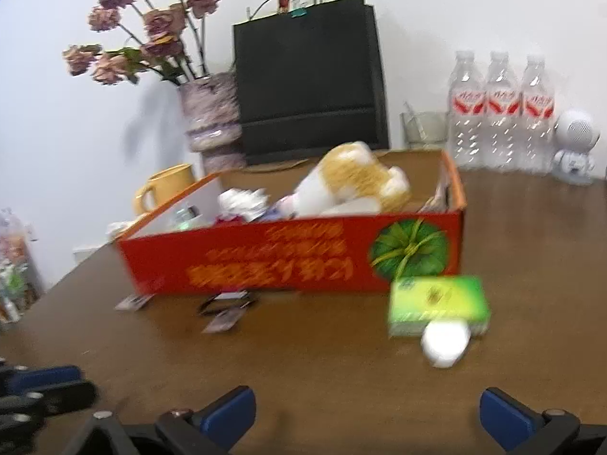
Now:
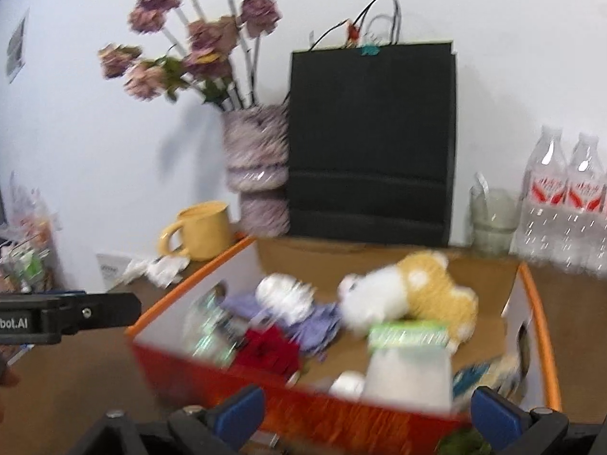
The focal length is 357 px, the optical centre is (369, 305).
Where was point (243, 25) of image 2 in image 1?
[189, 9]
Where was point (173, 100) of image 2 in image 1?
[135, 83]
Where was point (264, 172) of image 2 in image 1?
[221, 129]
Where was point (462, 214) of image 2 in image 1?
[398, 136]
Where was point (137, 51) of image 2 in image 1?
[98, 48]
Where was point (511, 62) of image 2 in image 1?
[422, 4]
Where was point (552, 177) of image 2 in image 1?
[470, 90]
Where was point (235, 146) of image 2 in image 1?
[193, 112]
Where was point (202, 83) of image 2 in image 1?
[158, 66]
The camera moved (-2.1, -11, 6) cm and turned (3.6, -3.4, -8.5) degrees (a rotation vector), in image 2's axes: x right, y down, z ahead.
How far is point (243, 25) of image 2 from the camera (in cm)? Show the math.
Same point in image 1: (189, 9)
Lens distortion: too large to triangulate
Depth by eye ≈ 37.7 cm
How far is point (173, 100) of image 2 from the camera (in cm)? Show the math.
Same point in image 1: (135, 83)
Lens distortion: too large to triangulate
Depth by eye ≈ 46.2 cm
